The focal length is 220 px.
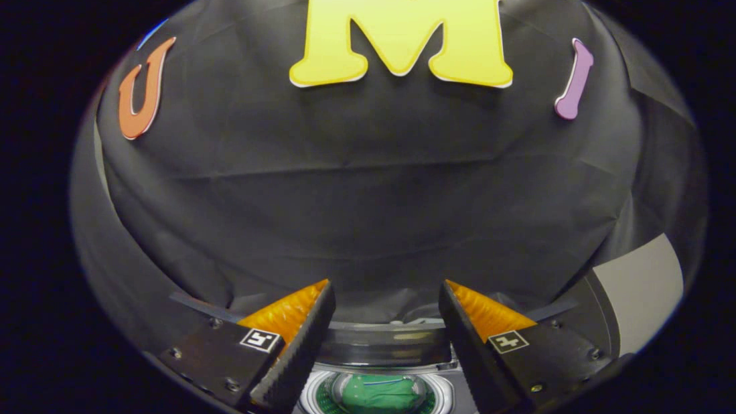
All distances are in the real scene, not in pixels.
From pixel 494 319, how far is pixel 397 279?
637mm

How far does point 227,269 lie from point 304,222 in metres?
0.459

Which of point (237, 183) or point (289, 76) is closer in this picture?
point (289, 76)

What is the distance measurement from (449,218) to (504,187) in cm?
16.7

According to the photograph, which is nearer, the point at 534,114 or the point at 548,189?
the point at 534,114

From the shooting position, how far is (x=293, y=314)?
0.345 feet

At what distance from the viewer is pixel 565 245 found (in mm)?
579

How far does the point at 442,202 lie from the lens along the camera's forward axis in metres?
0.476

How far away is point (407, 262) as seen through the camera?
63.3 centimetres

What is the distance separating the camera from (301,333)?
8.7cm

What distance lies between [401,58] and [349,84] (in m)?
0.090

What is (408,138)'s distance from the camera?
35.6 centimetres

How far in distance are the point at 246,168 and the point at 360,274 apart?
481mm

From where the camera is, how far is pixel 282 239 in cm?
54.2

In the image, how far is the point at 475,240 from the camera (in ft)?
1.937

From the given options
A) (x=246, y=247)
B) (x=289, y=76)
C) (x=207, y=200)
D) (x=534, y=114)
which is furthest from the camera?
(x=246, y=247)

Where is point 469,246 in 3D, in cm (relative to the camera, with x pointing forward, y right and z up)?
(60.7, 30.5, -14.0)

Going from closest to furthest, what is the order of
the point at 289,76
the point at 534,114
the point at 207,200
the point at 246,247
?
the point at 289,76
the point at 534,114
the point at 207,200
the point at 246,247

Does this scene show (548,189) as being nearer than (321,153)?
No

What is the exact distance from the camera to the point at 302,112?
0.314 metres

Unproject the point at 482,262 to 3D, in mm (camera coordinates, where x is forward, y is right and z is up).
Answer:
(656, 387, -219)

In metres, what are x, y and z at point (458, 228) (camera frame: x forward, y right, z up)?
(0.546, 0.239, -0.065)

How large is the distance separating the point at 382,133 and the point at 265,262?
559 mm
